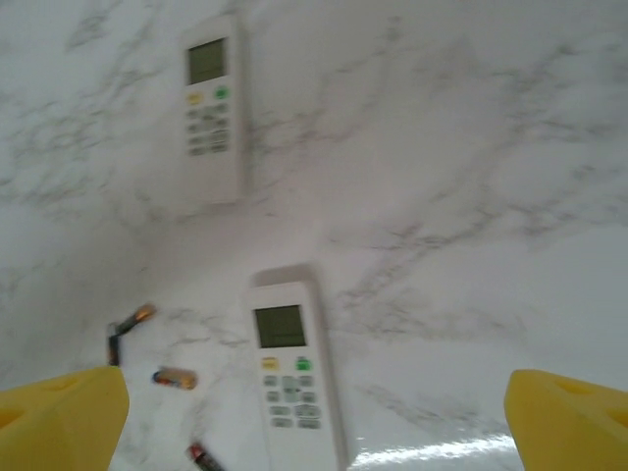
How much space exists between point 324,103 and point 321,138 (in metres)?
0.023

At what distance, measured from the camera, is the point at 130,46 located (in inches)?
13.26

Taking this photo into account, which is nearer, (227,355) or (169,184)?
(227,355)

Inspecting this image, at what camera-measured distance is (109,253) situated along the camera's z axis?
35.8 cm

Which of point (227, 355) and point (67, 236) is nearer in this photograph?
point (227, 355)

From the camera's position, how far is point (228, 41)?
26.7 cm

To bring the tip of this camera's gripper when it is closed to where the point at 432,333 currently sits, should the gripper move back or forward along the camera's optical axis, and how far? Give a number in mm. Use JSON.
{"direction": "forward", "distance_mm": 131}

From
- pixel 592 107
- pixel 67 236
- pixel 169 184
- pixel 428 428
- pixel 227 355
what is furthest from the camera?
pixel 67 236

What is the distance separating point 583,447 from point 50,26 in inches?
20.44

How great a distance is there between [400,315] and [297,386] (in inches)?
3.20

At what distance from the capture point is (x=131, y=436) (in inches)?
13.85

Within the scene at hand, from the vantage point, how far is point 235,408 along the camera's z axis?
29.4cm

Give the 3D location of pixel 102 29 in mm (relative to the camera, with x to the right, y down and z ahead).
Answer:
(-196, -193, 354)

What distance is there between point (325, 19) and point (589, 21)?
0.479ft

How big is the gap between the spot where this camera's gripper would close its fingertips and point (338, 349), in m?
0.164

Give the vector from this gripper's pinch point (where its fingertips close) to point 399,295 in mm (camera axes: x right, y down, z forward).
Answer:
(51, -2, 139)

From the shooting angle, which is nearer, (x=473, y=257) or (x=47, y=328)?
(x=473, y=257)

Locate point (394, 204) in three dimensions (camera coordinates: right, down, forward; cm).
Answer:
(4.9, -2.1, 23.2)

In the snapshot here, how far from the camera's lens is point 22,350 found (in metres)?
0.437

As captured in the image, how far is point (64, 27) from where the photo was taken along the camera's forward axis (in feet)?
1.250

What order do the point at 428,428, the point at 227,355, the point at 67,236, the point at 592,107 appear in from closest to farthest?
the point at 592,107
the point at 428,428
the point at 227,355
the point at 67,236

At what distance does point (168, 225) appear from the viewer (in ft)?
1.053

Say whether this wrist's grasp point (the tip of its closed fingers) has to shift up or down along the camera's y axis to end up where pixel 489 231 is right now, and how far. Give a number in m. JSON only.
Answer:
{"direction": "up", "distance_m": 0.040}

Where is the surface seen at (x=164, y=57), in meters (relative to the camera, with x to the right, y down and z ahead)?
(-0.124, -0.151, 0.318)

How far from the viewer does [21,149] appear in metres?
0.425

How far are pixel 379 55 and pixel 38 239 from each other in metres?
0.399

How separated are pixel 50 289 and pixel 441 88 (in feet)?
1.385
